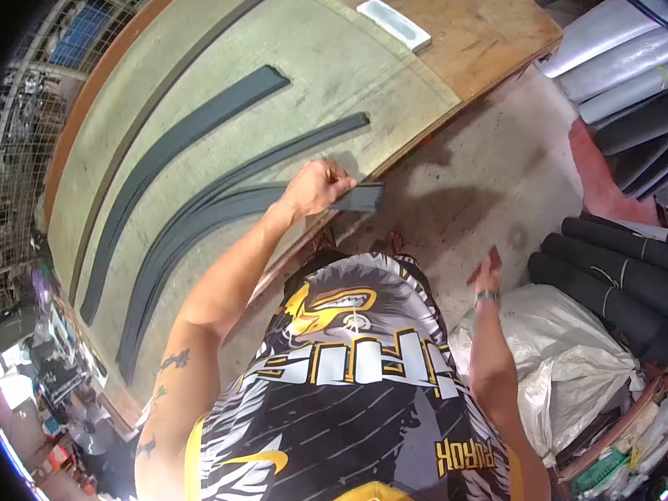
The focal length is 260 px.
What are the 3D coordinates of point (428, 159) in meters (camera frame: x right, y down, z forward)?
(0.473, -0.470, 1.215)

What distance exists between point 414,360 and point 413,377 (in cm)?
2.4

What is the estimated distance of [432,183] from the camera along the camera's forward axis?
1.233m

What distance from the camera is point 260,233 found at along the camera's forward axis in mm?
360

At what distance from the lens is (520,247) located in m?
1.210

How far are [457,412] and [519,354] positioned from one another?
0.913 metres

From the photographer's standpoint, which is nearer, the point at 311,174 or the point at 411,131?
the point at 311,174

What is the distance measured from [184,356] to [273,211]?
0.770ft

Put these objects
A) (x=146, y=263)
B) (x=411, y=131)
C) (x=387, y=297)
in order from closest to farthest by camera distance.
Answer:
(x=387, y=297)
(x=411, y=131)
(x=146, y=263)

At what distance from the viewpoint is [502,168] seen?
3.835ft

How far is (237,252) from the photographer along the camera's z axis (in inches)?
13.76

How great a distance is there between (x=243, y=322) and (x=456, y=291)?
1219 millimetres

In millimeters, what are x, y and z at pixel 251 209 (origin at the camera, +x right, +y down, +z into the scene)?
(-174, -87, 530)

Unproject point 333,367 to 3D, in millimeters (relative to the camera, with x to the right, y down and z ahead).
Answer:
(-2, 108, 225)

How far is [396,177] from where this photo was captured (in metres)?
1.241

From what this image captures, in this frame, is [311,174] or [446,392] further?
[311,174]

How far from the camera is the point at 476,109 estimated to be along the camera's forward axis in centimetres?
112.4

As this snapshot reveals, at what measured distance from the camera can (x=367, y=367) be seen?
0.219 m

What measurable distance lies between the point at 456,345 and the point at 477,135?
1118mm

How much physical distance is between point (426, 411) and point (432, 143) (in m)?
1.304

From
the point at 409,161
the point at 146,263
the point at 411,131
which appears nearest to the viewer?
the point at 411,131

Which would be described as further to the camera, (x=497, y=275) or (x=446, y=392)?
(x=497, y=275)

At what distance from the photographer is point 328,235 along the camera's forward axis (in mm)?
1340
